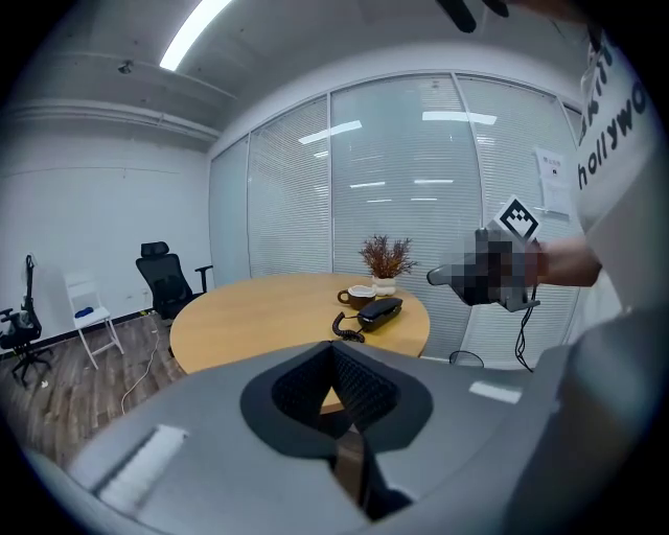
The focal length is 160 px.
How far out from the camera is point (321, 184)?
1.201 metres

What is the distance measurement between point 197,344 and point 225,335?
0.252 feet

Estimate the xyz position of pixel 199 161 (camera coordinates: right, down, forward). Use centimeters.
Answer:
(-202.6, -158.8, 177.5)

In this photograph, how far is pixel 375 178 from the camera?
102.1 cm

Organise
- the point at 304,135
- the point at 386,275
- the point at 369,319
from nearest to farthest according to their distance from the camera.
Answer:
the point at 369,319, the point at 386,275, the point at 304,135

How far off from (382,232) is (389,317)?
2.511 ft

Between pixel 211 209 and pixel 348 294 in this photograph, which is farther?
pixel 211 209

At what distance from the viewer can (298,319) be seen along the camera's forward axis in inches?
18.49

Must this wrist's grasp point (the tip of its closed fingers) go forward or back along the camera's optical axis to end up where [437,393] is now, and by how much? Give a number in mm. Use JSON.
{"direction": "back", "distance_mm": 67}

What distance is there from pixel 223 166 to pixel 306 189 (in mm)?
1547

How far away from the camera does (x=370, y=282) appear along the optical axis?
2.850 feet

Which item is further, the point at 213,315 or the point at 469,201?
the point at 469,201

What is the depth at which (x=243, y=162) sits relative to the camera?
156.6 centimetres

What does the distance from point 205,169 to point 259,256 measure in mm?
1879

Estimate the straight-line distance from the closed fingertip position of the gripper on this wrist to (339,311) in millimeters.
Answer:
424

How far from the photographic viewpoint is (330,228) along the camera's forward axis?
122.0 cm

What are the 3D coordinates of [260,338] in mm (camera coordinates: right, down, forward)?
(-175, 191, 362)

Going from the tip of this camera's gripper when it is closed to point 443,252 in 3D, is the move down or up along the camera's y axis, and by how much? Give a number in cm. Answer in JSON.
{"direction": "up", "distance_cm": 12.6}

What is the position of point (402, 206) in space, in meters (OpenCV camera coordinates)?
(0.494, -0.386, 0.977)

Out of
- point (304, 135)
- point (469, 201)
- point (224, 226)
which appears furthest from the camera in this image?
point (224, 226)

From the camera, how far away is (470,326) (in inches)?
33.44

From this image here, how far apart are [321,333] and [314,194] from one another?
3.734 feet

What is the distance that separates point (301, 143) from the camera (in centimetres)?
122.1

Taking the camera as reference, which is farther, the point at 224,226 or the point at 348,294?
the point at 224,226

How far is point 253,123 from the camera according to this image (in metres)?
1.410

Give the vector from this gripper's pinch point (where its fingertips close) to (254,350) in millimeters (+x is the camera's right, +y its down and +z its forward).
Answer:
(-178, 144, 202)

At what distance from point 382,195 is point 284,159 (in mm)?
992
